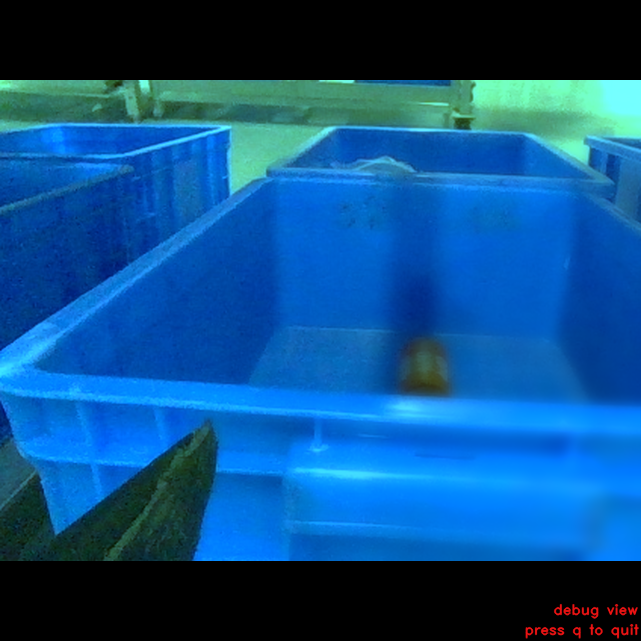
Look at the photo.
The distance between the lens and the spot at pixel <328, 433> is 7.7in.
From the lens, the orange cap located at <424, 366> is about 18.2in away.
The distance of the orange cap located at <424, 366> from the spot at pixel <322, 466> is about 11.1in.
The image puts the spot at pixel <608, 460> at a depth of 7.4in.
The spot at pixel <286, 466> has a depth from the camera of 7.9in.
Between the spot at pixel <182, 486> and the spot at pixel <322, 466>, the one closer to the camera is the spot at pixel <182, 486>.
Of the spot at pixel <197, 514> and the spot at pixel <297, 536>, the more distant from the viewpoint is the spot at pixel <297, 536>.
